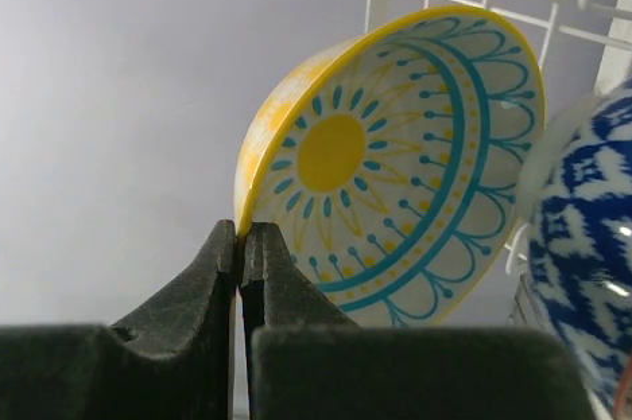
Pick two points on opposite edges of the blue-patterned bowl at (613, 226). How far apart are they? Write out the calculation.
True span ≈ 8.5 cm
Edge pixels: (613, 90), (613, 419)
Span in the image = 419 - 90 = 329 px
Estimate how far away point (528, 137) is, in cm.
18.7
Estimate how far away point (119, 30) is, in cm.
56.9
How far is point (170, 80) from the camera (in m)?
0.583
